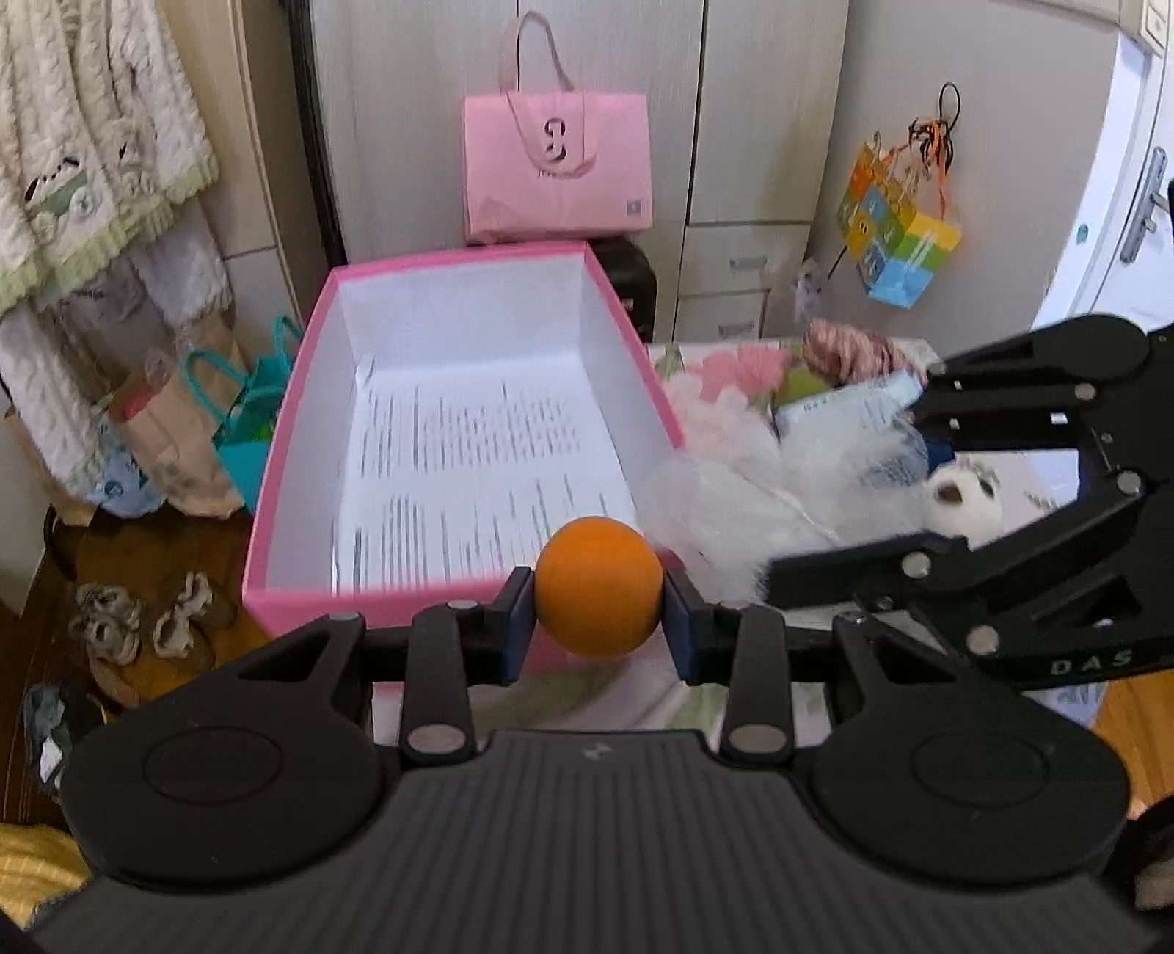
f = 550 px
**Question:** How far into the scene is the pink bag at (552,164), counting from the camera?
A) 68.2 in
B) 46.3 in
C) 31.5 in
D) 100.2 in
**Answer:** C

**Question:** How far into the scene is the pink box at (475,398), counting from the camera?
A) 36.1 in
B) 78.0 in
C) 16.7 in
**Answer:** C

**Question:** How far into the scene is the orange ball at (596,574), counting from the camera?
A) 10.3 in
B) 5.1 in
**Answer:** B

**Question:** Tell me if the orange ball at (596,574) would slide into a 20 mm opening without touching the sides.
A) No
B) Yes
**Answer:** A

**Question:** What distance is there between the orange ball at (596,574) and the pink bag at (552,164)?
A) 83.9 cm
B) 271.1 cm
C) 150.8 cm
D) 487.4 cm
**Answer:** A

